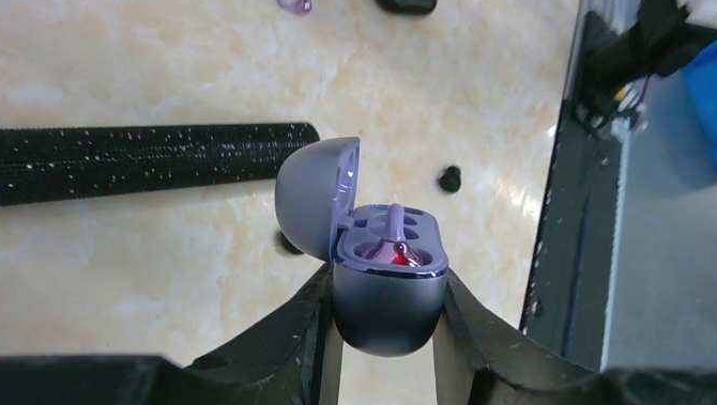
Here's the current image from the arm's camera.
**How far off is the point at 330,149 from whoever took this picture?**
12 centimetres

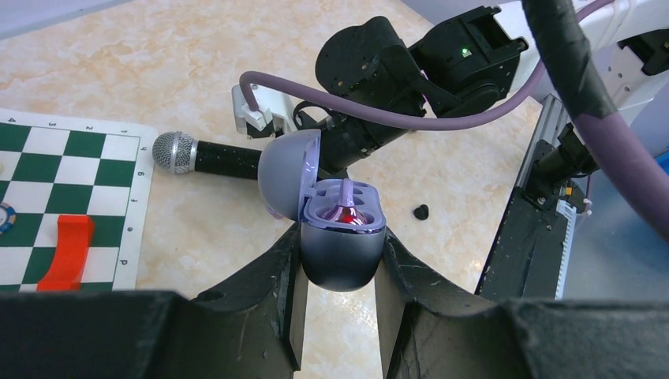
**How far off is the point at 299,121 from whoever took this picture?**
35 centimetres

